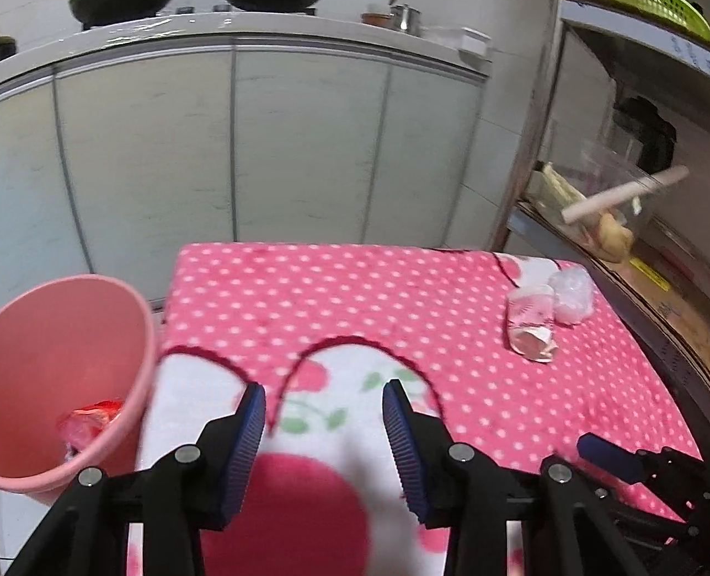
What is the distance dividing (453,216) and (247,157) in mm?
778

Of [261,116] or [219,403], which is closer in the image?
[219,403]

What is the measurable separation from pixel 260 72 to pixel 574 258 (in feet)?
2.308

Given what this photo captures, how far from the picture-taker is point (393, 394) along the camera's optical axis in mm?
111

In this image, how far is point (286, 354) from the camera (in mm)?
240

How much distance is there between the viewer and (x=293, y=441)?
18.7 cm

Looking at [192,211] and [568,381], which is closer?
[568,381]

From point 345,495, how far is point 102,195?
0.770 metres

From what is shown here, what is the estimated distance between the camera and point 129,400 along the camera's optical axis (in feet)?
0.556

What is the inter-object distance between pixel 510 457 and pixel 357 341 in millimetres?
146

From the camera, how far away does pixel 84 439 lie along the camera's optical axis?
0.258m

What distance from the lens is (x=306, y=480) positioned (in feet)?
0.553

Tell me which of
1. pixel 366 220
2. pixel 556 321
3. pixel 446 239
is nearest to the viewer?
pixel 556 321

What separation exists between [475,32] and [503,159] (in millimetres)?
409

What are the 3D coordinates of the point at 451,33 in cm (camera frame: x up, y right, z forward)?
(74.5, 30.0, 76.3)

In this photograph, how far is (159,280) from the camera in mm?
789

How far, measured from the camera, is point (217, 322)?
24.8 cm

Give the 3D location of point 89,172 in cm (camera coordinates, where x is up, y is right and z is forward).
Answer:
(26.2, -56.4, 53.8)

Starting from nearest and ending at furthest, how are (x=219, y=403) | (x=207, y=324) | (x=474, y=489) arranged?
(x=474, y=489) → (x=219, y=403) → (x=207, y=324)

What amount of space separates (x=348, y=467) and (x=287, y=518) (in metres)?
0.049

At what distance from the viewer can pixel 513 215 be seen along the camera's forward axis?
536 mm

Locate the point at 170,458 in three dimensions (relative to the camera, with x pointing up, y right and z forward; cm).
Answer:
(-4.2, -4.5, 6.7)

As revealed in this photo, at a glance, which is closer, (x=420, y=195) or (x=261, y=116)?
(x=261, y=116)
